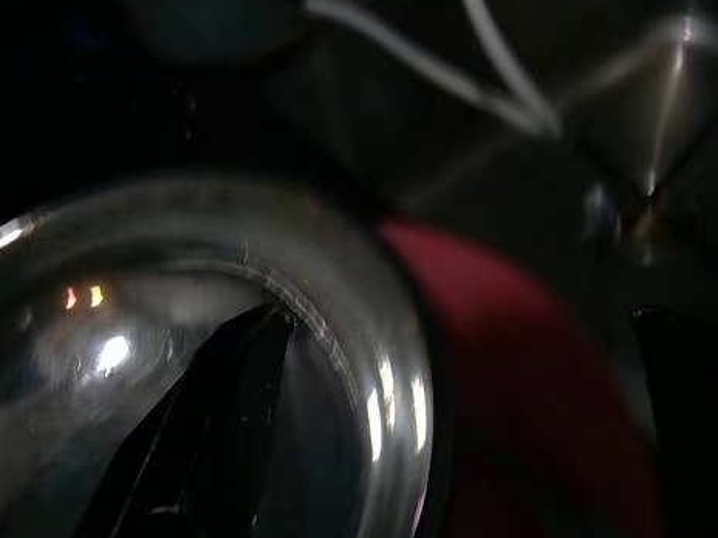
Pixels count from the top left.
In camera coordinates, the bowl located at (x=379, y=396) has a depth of 0.151 metres.
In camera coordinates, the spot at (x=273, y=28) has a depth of 0.392 metres.
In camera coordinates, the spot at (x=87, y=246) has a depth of 0.190 metres.
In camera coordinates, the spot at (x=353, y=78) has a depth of 0.453 metres.
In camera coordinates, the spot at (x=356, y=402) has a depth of 0.158 metres.
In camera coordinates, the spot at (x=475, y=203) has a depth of 0.559 metres.
